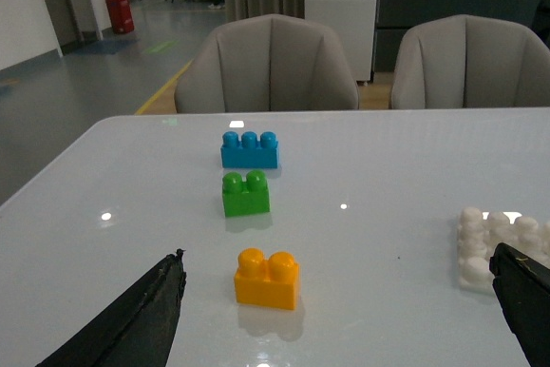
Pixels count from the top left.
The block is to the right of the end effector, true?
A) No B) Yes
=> A)
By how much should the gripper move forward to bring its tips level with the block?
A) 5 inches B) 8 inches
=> B)
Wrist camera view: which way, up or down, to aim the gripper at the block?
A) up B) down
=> B)
